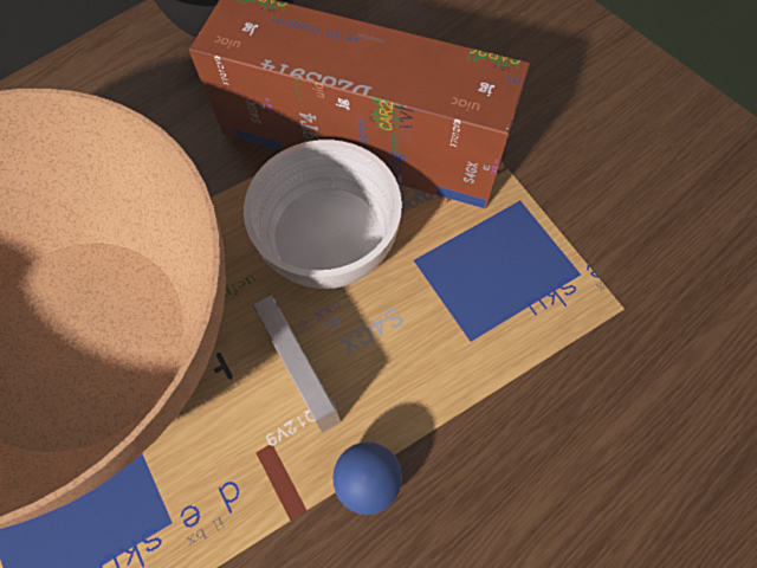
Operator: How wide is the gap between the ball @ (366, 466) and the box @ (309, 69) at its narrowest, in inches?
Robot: 7.3
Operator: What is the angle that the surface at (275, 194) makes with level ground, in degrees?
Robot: 74
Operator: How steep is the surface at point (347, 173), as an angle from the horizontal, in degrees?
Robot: 74
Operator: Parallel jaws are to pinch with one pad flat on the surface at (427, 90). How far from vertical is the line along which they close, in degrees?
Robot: 0
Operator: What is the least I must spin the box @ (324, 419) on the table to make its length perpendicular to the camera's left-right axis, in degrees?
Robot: 29
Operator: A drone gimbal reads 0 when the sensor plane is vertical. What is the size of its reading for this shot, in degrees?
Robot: 67
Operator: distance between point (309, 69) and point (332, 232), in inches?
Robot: 4.3
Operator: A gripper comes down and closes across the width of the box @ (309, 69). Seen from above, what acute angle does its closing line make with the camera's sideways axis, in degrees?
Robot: 70
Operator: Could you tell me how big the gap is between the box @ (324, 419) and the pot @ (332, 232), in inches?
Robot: 0.6
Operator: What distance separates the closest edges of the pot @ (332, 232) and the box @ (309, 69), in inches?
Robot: 0.3
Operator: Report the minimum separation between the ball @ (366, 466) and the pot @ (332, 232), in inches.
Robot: 3.9
